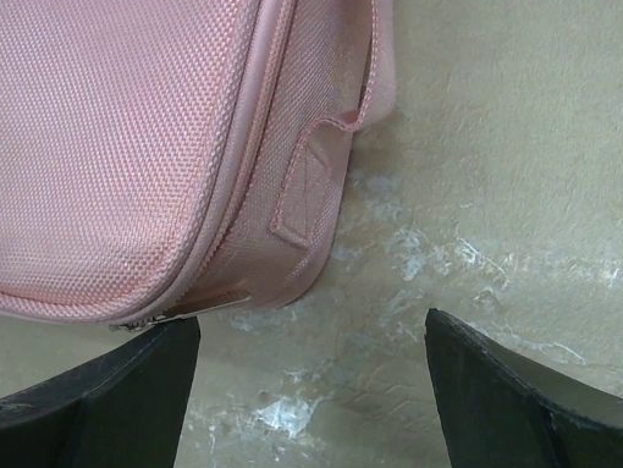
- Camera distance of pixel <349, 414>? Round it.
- 19cm
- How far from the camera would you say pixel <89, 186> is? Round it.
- 13cm
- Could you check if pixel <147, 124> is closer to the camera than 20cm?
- yes
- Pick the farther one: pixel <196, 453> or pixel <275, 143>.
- pixel <196, 453>
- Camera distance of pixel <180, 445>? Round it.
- 21cm
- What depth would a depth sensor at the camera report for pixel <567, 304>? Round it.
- 17cm
